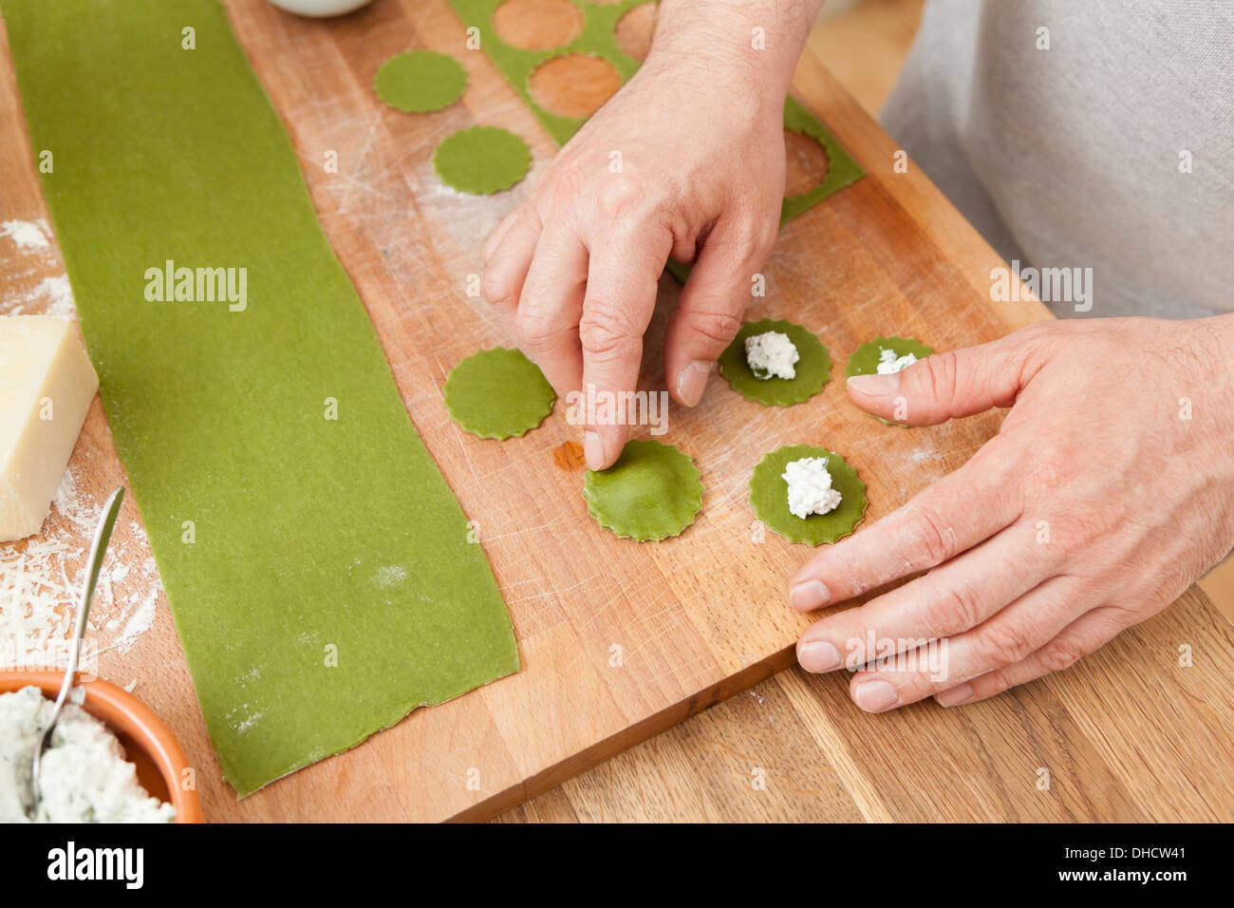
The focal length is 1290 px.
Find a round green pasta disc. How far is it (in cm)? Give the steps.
Position in the image: (645, 492)
Endpoints: (587, 501), (701, 482)
Size in pixels = √((701 − 587)² + (501 − 482)²) = 116 px
True size ≈ 4.9 cm
Distance from the camera = focal length × true size / size in pixels = 1290 × 4.9 / 116 = 54.5 cm
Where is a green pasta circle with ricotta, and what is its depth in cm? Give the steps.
Position in the image: (813, 522)
Endpoints: (751, 482), (864, 513)
Size in pixels = √((864 − 751)² + (513 − 482)²) = 117 px
True size ≈ 5.0 cm
Distance from the camera = focal length × true size / size in pixels = 1290 × 5.0 / 117 = 55.1 cm
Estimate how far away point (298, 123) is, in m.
0.659
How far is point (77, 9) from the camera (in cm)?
69.2
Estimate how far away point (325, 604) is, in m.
0.514
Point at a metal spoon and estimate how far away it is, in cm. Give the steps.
Position in the image: (77, 640)
Endpoints: (29, 816), (116, 489)
Size in pixels = √((116 − 29)² + (816 − 489)²) = 338 px
True size ≈ 11.9 cm
Distance from the camera = focal length × true size / size in pixels = 1290 × 11.9 / 338 = 45.4 cm
